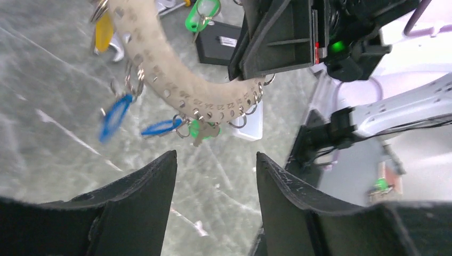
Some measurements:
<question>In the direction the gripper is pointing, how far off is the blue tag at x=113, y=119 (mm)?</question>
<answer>163mm in the pointing direction.</answer>
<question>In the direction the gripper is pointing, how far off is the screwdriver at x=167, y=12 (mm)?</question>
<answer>414mm in the pointing direction.</answer>
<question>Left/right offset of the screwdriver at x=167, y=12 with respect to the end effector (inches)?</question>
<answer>Estimate: 5in to the left.</answer>
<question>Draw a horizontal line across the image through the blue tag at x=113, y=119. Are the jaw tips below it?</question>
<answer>Yes.</answer>
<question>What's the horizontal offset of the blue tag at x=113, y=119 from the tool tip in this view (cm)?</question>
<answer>It's 18cm to the left.</answer>
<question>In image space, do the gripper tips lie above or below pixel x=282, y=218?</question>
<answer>The gripper tips appear above pixel x=282, y=218 in the frame.</answer>
